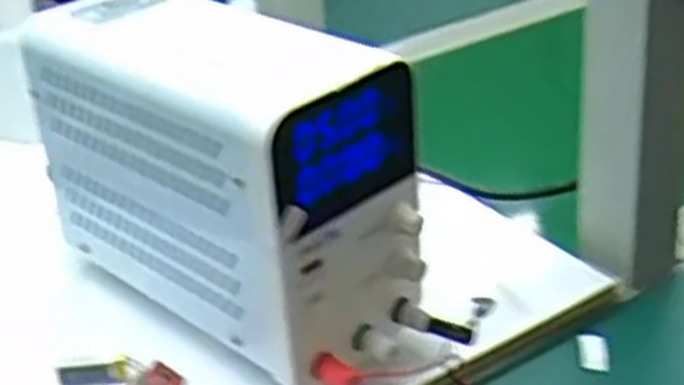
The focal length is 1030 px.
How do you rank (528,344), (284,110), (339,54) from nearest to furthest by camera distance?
(284,110) < (339,54) < (528,344)

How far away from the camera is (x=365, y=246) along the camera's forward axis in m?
0.474

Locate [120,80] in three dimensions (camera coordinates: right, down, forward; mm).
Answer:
(-103, -52, 480)

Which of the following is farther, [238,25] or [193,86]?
[238,25]

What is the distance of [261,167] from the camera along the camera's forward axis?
415 millimetres

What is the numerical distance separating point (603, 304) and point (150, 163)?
25.0cm

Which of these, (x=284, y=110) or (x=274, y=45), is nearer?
(x=284, y=110)

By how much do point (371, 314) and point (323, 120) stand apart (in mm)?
114

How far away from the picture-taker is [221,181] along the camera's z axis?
44.5 cm

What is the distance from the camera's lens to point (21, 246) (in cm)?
67.3

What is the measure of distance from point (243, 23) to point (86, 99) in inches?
3.40

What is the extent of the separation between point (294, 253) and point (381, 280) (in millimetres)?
68

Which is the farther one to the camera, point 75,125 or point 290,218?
point 75,125

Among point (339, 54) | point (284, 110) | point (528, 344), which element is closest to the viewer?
point (284, 110)

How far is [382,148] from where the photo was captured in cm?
45.7

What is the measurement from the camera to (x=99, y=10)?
0.530m

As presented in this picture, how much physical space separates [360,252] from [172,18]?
0.152 m

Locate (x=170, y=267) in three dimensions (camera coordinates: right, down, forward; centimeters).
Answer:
(-8.4, 3.7, 50.7)

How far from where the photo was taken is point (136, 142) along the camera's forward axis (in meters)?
0.487

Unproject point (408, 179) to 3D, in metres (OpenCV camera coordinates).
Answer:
(0.031, -0.006, 0.481)

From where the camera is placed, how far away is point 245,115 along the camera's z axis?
0.416m

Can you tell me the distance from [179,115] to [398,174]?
103 millimetres

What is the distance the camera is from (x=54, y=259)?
25.40 inches
